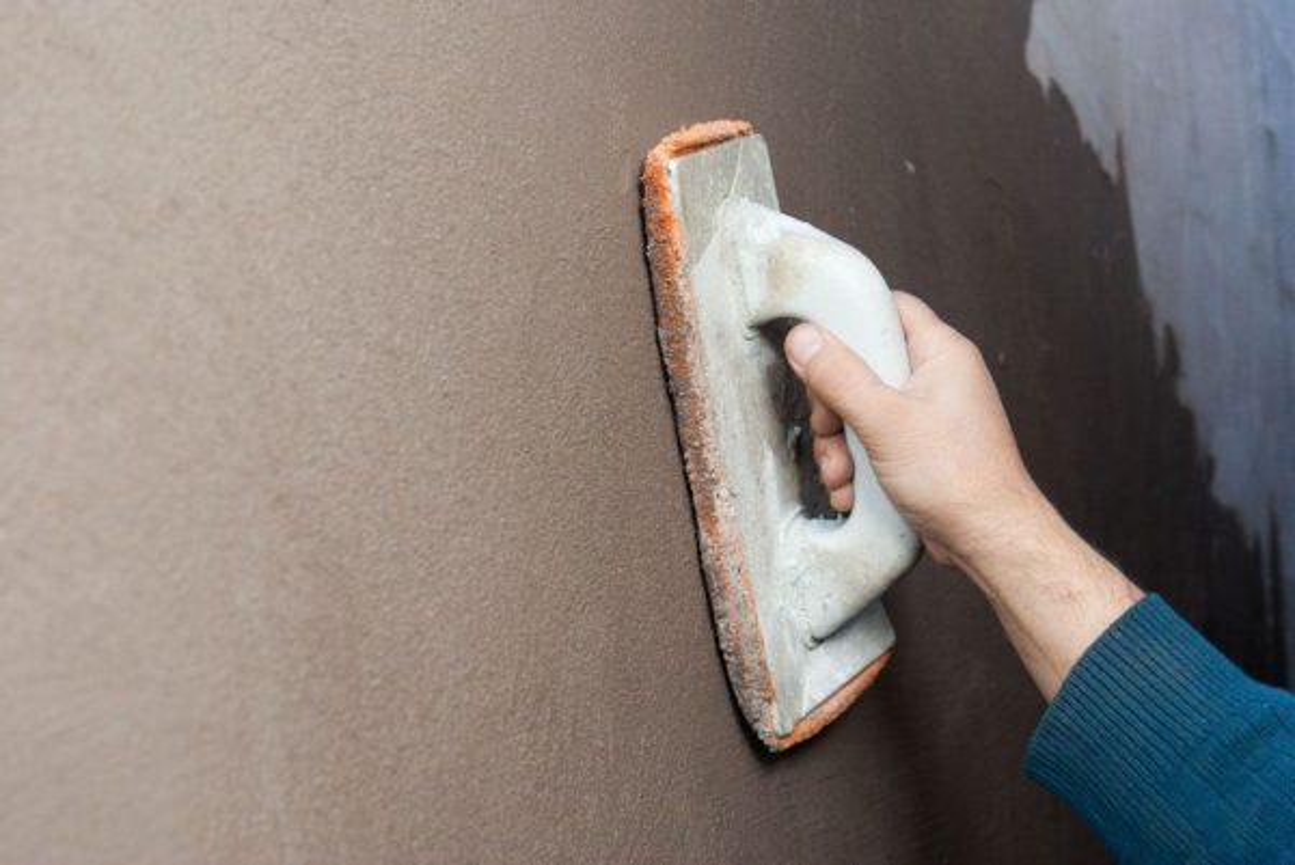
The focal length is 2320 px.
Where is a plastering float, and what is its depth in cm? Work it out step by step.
Location: (743, 436)
Endpoints: (717, 121), (821, 725)
Apparent span = sqrt((821 - 717)**2 + (725 - 121)**2) = 613 px
Actual span ~ 26.4 cm
Distance from the camera = focal length * actual span / apparent span = 2320 * 26.4 / 613 = 99.9 cm
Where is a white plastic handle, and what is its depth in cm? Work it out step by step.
Location: (873, 335)
Endpoints: (803, 223), (860, 611)
Apparent span = sqrt((860 - 803)**2 + (611 - 223)**2) = 392 px
Actual span ~ 16.9 cm
Distance from the camera = focal length * actual span / apparent span = 2320 * 16.9 / 392 = 100.0 cm
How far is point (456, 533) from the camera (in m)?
0.862
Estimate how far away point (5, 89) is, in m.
0.725
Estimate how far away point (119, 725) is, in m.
0.741
